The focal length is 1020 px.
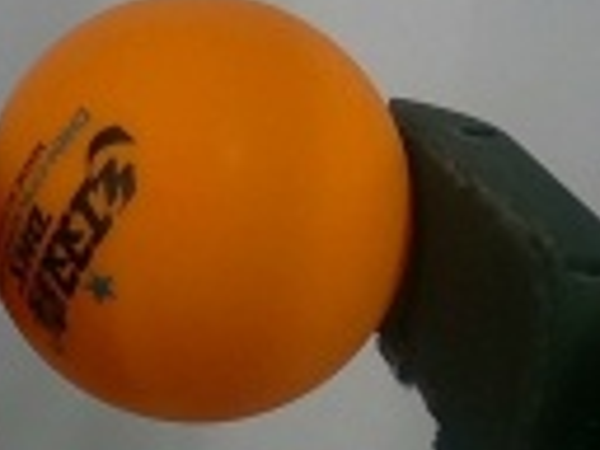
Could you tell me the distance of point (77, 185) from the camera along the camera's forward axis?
7.5 cm

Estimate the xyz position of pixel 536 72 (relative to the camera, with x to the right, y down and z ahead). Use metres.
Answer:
(0.051, -0.035, 0.238)

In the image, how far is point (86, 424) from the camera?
0.786ft

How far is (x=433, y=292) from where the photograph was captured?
0.09 metres

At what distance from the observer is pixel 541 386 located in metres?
0.07

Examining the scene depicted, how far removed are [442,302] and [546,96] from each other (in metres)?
0.16

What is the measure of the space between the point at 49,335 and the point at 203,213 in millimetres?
16

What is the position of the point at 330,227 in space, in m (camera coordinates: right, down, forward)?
(0.002, 0.000, 0.079)

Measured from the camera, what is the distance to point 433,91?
24.0 centimetres

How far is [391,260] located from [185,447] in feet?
0.53

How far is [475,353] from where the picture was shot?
0.08 m

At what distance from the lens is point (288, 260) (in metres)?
0.08

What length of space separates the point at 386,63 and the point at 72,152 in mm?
171

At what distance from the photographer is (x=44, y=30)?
0.800ft

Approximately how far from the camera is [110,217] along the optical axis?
0.243 ft

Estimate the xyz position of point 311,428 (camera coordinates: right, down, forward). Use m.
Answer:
(0.001, 0.045, 0.238)
